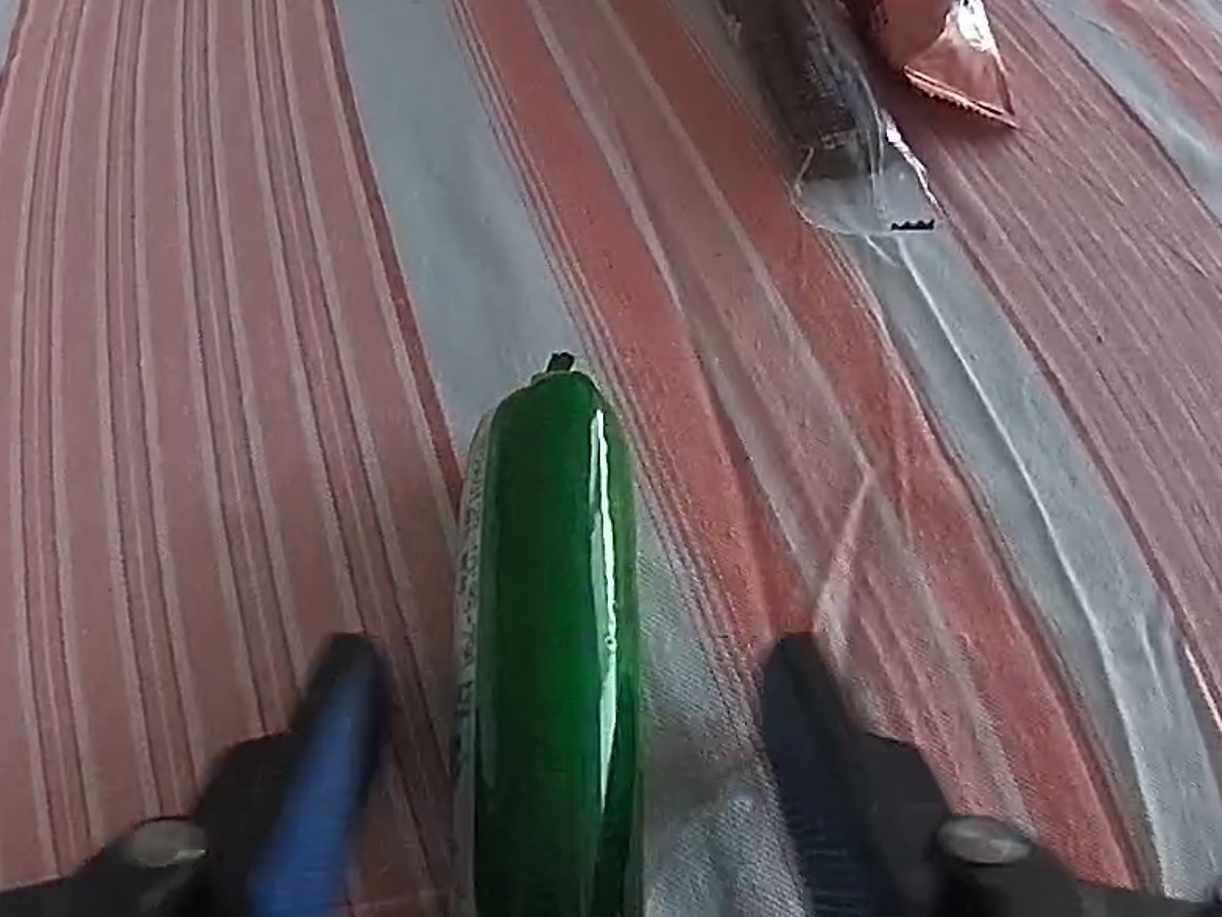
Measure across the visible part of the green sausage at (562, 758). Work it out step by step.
Real span ≈ 2.0 cm
Endpoints: (460, 758), (641, 758)
Apparent span = 641 - 460 = 181 px
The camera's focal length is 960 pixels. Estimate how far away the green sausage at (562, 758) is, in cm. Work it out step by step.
Depth = focal length · real span / apparent span = 960 · 2.0 / 181 = 10.6 cm
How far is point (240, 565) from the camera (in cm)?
13.5
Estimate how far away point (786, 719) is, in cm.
10.2
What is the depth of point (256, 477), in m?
0.143
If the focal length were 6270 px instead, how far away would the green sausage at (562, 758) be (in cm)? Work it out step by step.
Depth = focal length · real span / apparent span = 6270 · 2.0 / 181 = 69.3 cm
